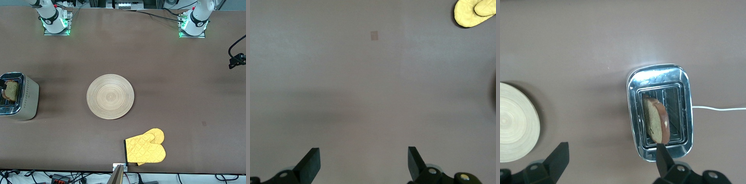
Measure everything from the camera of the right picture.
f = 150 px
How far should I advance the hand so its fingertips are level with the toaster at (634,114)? 20.6 centimeters along the approach axis.
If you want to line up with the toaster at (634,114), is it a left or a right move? The answer is right.
